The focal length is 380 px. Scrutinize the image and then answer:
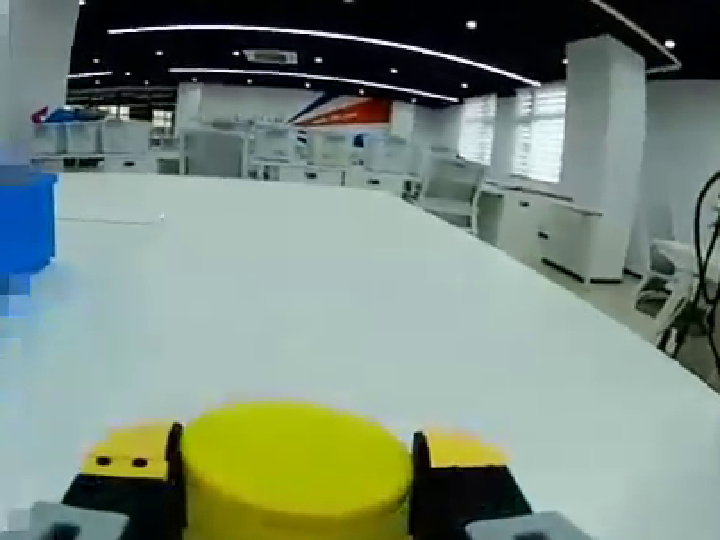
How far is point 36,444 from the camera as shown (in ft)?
0.28

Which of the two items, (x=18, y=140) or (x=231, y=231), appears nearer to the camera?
(x=231, y=231)

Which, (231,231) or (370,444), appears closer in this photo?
(370,444)

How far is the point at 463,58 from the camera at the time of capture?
467.6 cm

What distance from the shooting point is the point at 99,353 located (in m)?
0.15

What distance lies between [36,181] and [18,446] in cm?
20.5

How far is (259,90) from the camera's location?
5088mm

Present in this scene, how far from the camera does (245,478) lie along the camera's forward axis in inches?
3.04

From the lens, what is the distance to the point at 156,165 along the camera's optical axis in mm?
2117

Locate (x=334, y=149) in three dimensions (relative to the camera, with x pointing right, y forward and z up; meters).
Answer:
(-0.147, 2.321, 0.769)

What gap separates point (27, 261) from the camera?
196 millimetres

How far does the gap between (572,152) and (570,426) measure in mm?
4378

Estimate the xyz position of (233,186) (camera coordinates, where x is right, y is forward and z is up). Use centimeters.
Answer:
(-27.8, 78.6, 18.4)

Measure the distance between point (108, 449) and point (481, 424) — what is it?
0.471 ft

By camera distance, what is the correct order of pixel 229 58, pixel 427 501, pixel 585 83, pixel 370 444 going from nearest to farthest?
1. pixel 427 501
2. pixel 370 444
3. pixel 585 83
4. pixel 229 58

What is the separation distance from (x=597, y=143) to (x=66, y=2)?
17.728 feet

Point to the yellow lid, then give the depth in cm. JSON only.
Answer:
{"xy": [297, 489], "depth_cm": 7.7}

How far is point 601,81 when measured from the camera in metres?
3.00
